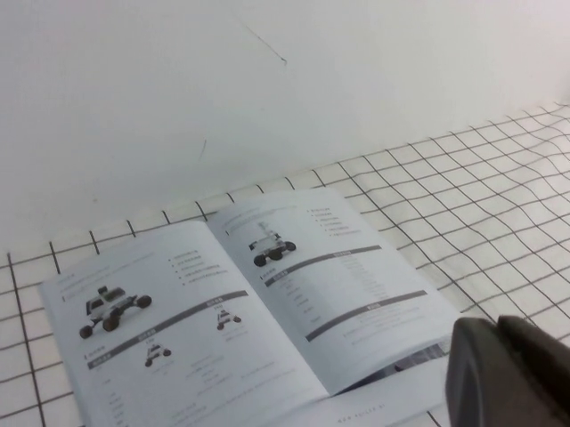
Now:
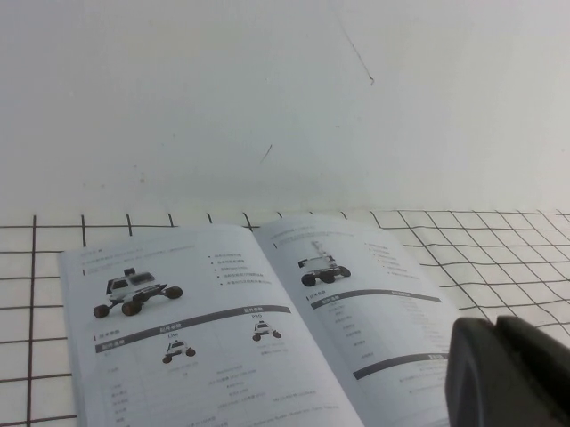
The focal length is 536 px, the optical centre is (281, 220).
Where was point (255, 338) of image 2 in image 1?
[219, 327]
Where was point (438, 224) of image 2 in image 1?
[376, 167]
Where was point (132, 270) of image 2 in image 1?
[104, 288]
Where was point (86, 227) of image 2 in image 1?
[56, 253]
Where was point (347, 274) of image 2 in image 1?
[293, 248]
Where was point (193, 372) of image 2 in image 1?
[172, 369]
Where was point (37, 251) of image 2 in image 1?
[19, 287]
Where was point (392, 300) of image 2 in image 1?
[334, 260]
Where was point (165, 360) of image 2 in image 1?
[147, 364]
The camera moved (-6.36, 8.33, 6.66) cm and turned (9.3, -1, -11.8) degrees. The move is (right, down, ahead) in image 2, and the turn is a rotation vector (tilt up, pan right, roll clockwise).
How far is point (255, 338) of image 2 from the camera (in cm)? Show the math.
Match in image 1: (219, 327)
Lens distortion: small
Without the rotation = (219, 327) rotated by (-9.3, 1, 11.8) degrees = (195, 405)
Parallax in y = 405 - 338 = 67 px
Pixels from centre = 405 - 220 = 185 px
Depth = (focal length · move down - pixels from centre · move ahead) / parallax = (536 · 8.33 - 185 · 6.66) / 67 = (4464.88 - 1232.1) / 67 = 3232.78 / 67 = 48.3 cm
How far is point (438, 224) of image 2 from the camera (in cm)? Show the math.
Match in image 1: (376, 167)
Lens distortion: small
Without the rotation = (376, 167) rotated by (-9.3, 1, 11.8) degrees = (386, 275)
Parallax in x = 386 - 438 = -52 px
Pixels from centre = 386 - 281 = 105 px
Depth = (focal length · move right - pixels from centre · move ahead) / parallax = (536 · (-6.36) - 105 · 6.66) / (-52) = (-3408.96 - 699.3) / (-52) = -4108.26 / (-52) = 79.0 cm
